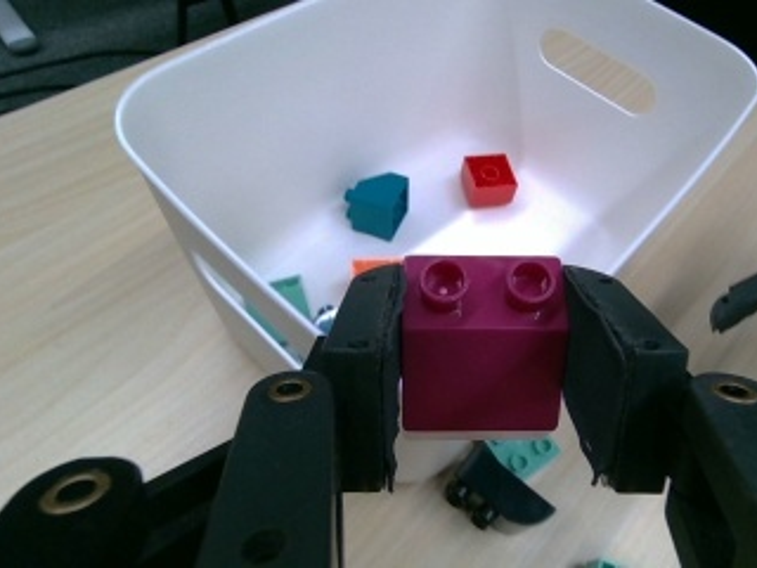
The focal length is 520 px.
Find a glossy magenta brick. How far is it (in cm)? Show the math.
Position in the image: (483, 318)
Edge pixels: (484, 259), (484, 431)
Span in the image = 431 − 259 = 172 px
Physical span ≈ 3.4 cm
Depth = focal length × physical span / span in the image = 520 × 3.4 / 172 = 10.3 cm
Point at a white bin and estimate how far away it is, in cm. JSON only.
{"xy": [353, 88], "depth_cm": 29.1}
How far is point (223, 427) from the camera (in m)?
0.272
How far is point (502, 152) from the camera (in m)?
0.395
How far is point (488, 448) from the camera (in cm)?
25.4
